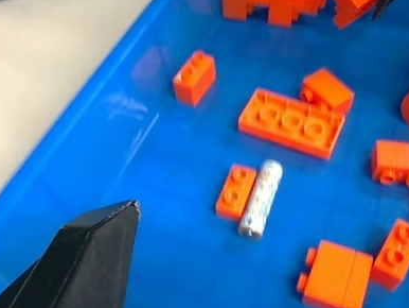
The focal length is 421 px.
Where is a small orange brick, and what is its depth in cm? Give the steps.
Location: (237, 191)
Edge pixels: (225, 218), (244, 166)
Apparent size = sqrt((244 - 225)**2 + (218 - 166)**2) = 55 px
True size ~ 3.0 cm
Depth = focal length * true size / apparent size = 421 * 3.0 / 55 = 23.0 cm
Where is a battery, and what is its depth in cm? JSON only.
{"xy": [260, 197], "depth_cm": 22.3}
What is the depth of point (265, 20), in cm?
31.5
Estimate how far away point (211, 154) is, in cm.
25.0
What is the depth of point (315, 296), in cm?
19.2
